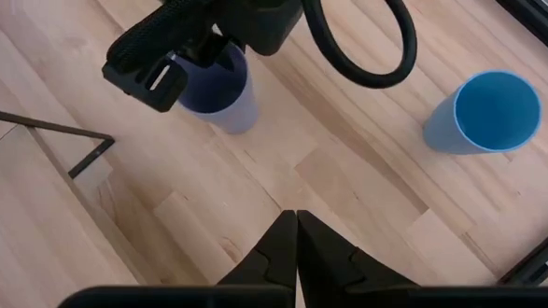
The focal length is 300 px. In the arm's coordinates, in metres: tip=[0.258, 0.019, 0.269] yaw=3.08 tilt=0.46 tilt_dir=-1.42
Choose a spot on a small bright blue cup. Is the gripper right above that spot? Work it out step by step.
Small bright blue cup: at (484, 120)
Spot straight below the gripper: (302, 203)
Gap right in the picture ≈ 0.213 m
Gap up in the picture ≈ 0.096 m
Picture right, in the arm's axes = (cos(yaw), sin(yaw)) = (cos(3.08), sin(3.08)) = (-0.998, 0.062)
Picture up, in the arm's axes = (-sin(yaw), cos(yaw)) = (-0.062, -0.998)
Move = gap right × picture right + gap up × picture up = 0.213 × (-0.998, 0.062) + 0.096 × (-0.062, -0.998) = (-0.219, -0.083) m
Goal = tip + move = (0.258, 0.019) + (-0.219, -0.083) = (0.039, -0.064) m
Distance to move = √((-0.219)² + (-0.083)²) = 0.234 m
Lined up (within 0.02 m)? 0.234 ≥ 0.02, so no
